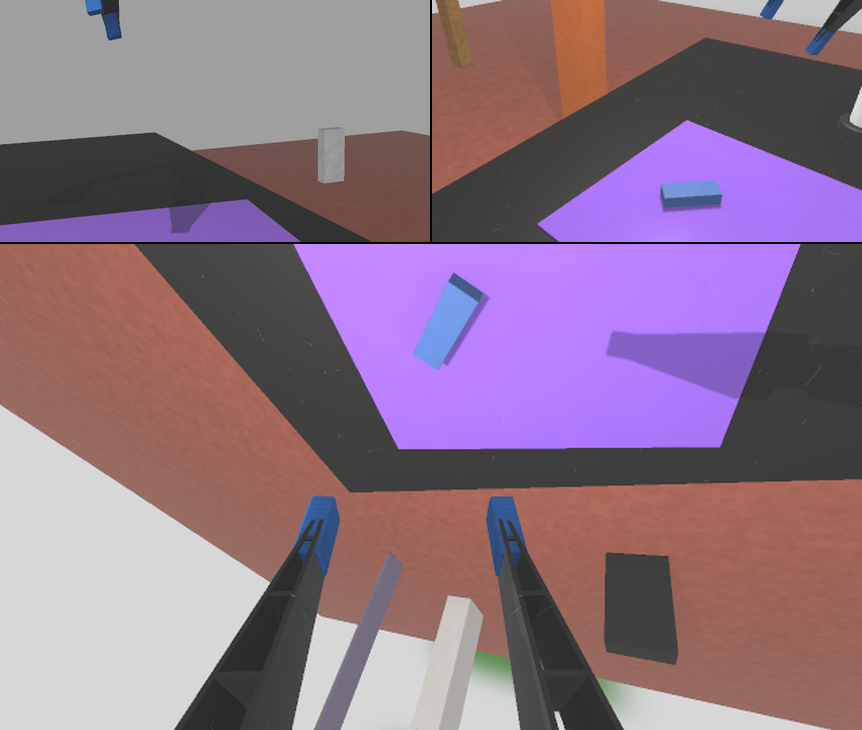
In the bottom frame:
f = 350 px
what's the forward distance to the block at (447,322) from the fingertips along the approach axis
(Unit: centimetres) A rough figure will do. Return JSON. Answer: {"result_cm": 27}
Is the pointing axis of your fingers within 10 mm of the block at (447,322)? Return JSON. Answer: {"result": false}
